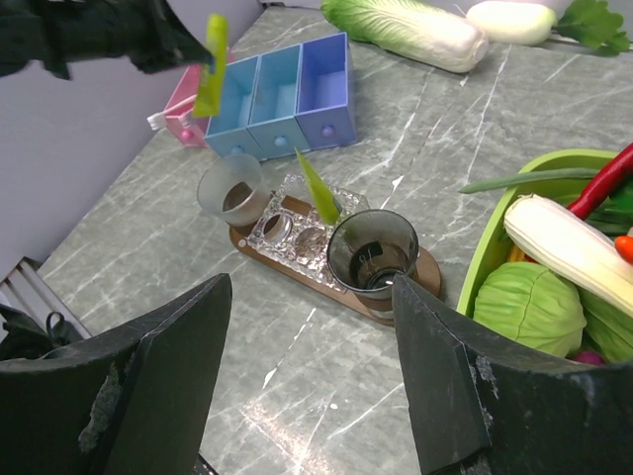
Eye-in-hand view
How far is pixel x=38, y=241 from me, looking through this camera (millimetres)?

About 713 millimetres.

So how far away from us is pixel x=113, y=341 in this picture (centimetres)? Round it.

About 8 centimetres.

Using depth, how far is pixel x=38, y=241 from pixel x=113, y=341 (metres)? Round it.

About 0.80 metres.

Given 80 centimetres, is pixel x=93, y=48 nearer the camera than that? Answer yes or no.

Yes.

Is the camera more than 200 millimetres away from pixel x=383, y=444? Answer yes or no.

Yes.

